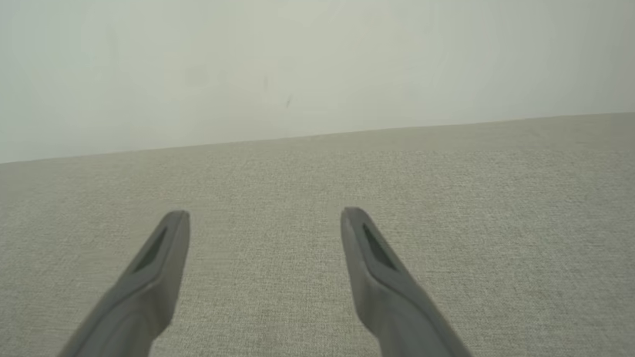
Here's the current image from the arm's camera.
**For this image, determine the depth of the point at (423,175). I need it in m. Round it.**
Approximately 0.34 metres.

**Which of these two is further from the camera: the point at (616,234), the point at (431,188)?**
The point at (431,188).

**Is the camera more than 0.2 metres away from the point at (629,36)?**
Yes.

